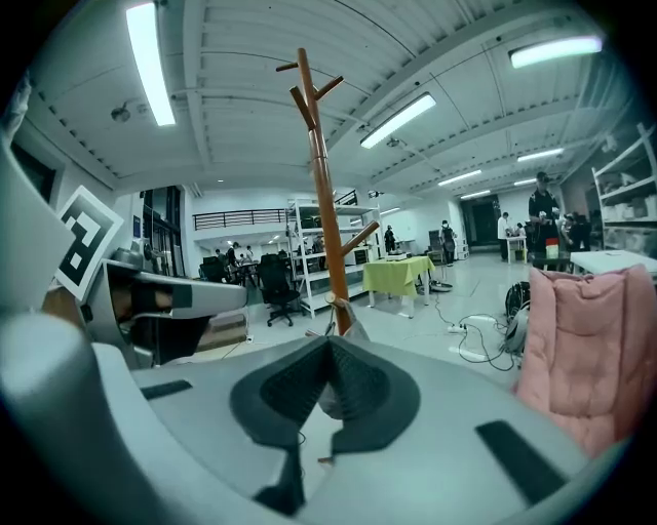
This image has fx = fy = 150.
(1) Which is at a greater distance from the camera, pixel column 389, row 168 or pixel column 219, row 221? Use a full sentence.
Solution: Between pixel column 389, row 168 and pixel column 219, row 221, the more distant from the lens is pixel column 219, row 221.
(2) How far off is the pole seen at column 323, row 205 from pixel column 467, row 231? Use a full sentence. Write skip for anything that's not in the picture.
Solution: In the real scene, pixel column 467, row 231 and the pole seen at column 323, row 205 are separated by 6.62 metres, point to point.
